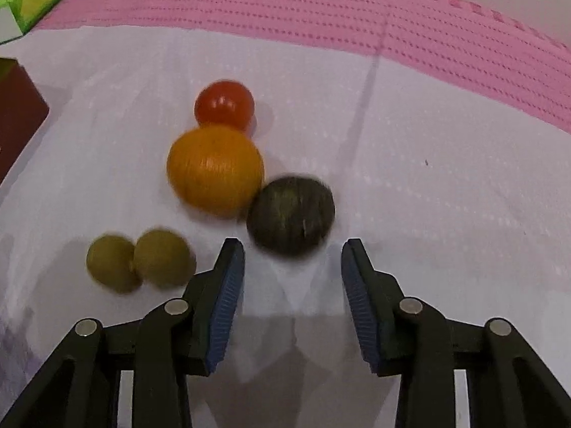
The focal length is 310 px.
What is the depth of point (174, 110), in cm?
17.6
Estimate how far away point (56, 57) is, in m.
0.23
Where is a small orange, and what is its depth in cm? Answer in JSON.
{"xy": [214, 168], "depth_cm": 11.6}
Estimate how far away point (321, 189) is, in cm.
12.0
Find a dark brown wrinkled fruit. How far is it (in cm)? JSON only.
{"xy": [292, 214], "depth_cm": 11.4}
